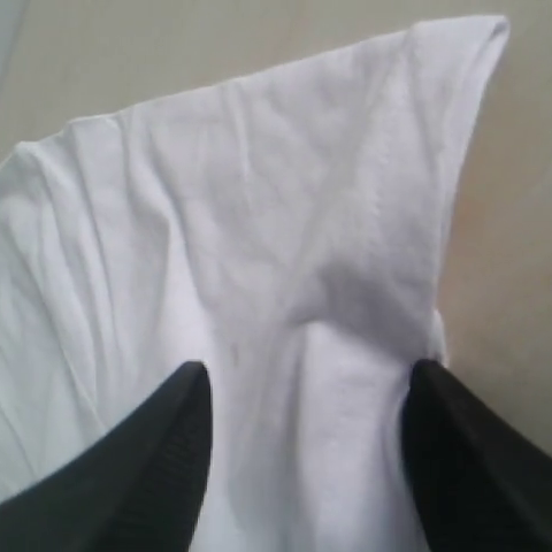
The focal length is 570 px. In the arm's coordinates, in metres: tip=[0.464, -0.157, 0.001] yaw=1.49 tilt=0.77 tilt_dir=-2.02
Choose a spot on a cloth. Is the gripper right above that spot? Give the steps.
Cloth: at (185, 261)
Spot straight below the gripper: (364, 383)
Gap right in the picture ≈ -0.079 m
Gap up in the picture ≈ 0.021 m
Picture right, in the arm's axes = (cos(yaw), sin(yaw)) = (cos(1.49), sin(1.49)) = (0.081, 0.997)
Picture up, in the arm's axes = (-sin(yaw), cos(yaw)) = (-0.997, 0.081)
Move = gap right · picture right + gap up · picture up = -0.079 · (0.081, 0.997) + 0.021 · (-0.997, 0.081) = (-0.027, -0.077) m
Target = tip + move = (0.464, -0.157) + (-0.027, -0.077) = (0.437, -0.234) m
Distance to move = √((-0.027)² + (-0.077)²) = 0.082 m
Lined up (within 0.02 m)? 0.082 ≥ 0.02, so no
